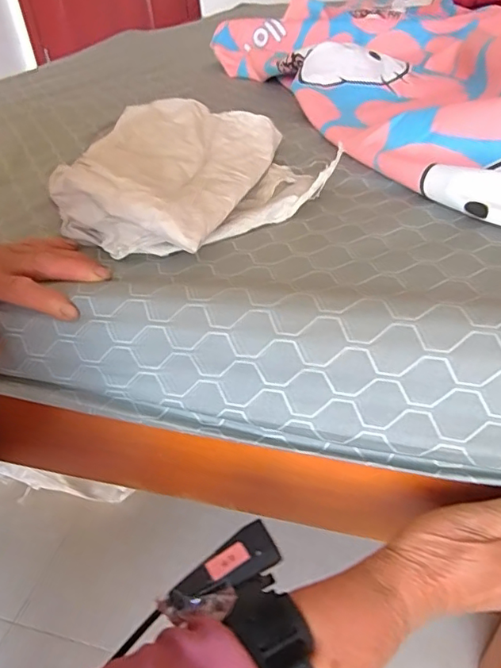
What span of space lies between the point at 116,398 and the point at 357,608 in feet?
0.681

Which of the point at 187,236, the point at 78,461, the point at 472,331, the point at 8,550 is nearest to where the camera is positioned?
the point at 472,331

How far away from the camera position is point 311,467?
375mm

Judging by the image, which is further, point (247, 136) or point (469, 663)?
point (469, 663)

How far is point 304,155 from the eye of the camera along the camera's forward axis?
516 millimetres

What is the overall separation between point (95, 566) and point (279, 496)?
1.562ft

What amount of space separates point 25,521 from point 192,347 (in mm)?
620

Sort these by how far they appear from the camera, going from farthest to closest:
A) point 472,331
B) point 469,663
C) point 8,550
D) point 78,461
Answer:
point 8,550
point 469,663
point 78,461
point 472,331

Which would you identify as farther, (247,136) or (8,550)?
(8,550)

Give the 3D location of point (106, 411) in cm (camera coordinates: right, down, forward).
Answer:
(-10.5, 5.6, 37.5)

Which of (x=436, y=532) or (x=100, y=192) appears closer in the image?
(x=436, y=532)

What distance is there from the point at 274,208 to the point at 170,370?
158 mm

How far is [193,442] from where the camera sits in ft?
1.271

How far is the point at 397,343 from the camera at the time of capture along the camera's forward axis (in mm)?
299

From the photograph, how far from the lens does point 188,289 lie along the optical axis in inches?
13.76

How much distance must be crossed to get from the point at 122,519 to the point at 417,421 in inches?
25.29

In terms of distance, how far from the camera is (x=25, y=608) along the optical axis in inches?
26.97

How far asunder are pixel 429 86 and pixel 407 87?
2.4cm

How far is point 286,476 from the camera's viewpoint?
38.9 centimetres

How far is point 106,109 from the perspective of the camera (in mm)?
700

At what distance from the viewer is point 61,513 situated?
81.2cm

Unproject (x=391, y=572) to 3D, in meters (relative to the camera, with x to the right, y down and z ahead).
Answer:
(0.081, 0.137, 0.294)

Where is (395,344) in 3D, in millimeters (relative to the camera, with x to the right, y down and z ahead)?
(84, 6, 299)
